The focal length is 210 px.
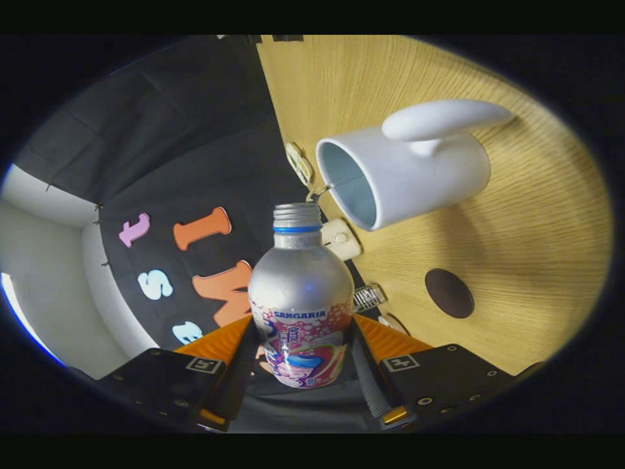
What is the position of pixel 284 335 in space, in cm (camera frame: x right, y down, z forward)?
(-1.3, 5.8, 9.4)

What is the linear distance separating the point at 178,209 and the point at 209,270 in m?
0.353

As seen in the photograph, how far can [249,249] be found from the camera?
2.837 feet

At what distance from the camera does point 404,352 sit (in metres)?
0.075

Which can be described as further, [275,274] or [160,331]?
[160,331]

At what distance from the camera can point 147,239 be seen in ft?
2.680

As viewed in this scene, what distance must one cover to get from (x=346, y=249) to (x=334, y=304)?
0.436m

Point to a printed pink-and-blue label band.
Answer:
(303, 339)

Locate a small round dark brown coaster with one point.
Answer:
(449, 293)

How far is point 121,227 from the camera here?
79.7cm

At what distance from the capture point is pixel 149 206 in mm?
806

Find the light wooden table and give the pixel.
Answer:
(525, 273)

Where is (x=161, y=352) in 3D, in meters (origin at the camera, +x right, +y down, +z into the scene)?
(-0.063, 0.058, 0.060)

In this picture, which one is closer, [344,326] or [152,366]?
[152,366]

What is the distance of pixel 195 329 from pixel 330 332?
102.3cm

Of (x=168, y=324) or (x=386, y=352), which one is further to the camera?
(x=168, y=324)

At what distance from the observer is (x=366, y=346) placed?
0.281 feet

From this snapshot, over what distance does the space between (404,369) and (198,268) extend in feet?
3.149

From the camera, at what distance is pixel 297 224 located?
4.04 inches

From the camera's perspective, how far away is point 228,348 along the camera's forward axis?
8.1 centimetres

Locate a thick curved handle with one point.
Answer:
(443, 121)
